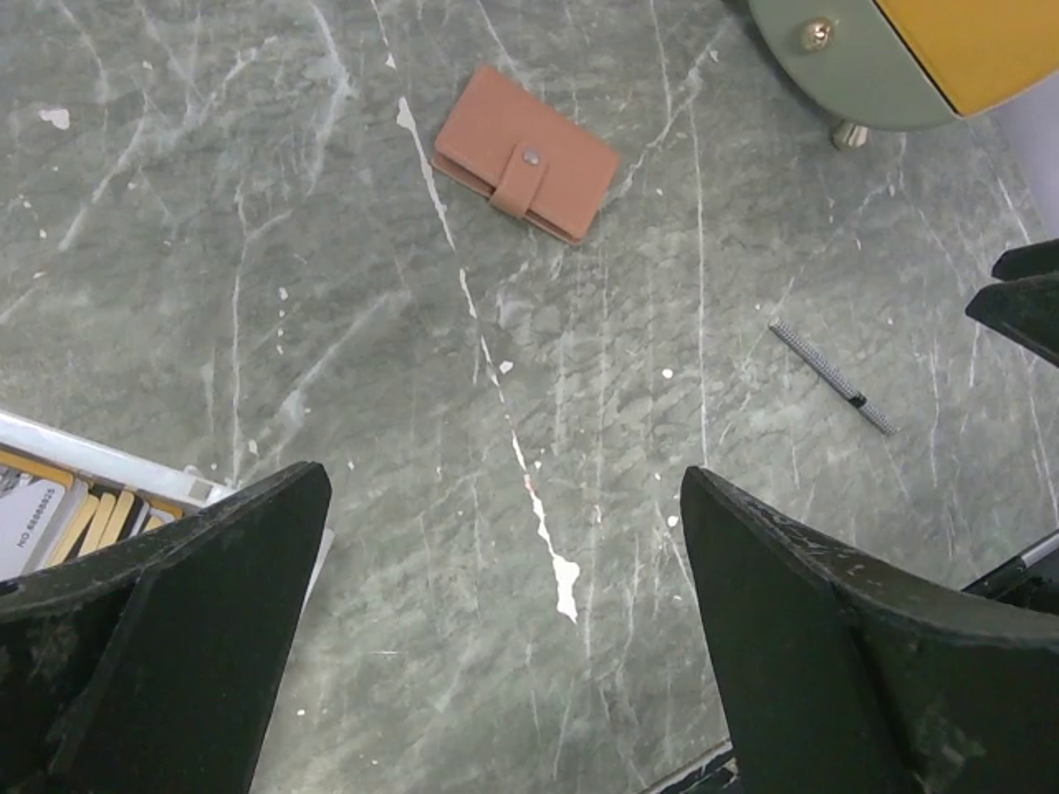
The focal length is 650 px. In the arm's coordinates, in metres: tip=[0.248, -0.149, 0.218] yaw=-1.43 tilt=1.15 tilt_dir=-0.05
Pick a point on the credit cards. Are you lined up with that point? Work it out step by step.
Credit cards: at (67, 516)
Spot straight below the gripper: (379, 525)
Error right in the image ≈ -0.135 m
Error up in the image ≈ -0.002 m
Image right, in the arm's axes = (cos(yaw), sin(yaw)) = (cos(-1.43), sin(-1.43)) = (0.140, -0.990)
Image up, in the arm's axes = (-sin(yaw), cos(yaw)) = (0.990, 0.140)
Move = error right × image right + error up × image up = -0.135 × (0.140, -0.990) + (-0.002) × (0.990, 0.140) = (-0.021, 0.133) m
Goal = tip + move = (0.248, -0.149) + (-0.021, 0.133) = (0.227, -0.016) m
Distance to move = √((-0.021)² + 0.133²) = 0.135 m
Lined up (within 0.02 m)? 0.135 ≥ 0.02, so no
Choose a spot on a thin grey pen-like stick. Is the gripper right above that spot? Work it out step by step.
Thin grey pen-like stick: at (833, 377)
Spot straight below the gripper: (379, 525)
Error right in the image ≈ 0.318 m
Error up in the image ≈ 0.112 m
Image right, in the arm's axes = (cos(yaw), sin(yaw)) = (cos(-1.43), sin(-1.43)) = (0.140, -0.990)
Image up, in the arm's axes = (-sin(yaw), cos(yaw)) = (0.990, 0.140)
Move = error right × image right + error up × image up = 0.318 × (0.140, -0.990) + 0.112 × (0.990, 0.140) = (0.155, -0.299) m
Goal = tip + move = (0.248, -0.149) + (0.155, -0.299) = (0.403, -0.448) m
Distance to move = √(0.155² + (-0.299)²) = 0.337 m
Lined up (within 0.02 m)? 0.337 ≥ 0.02, so no
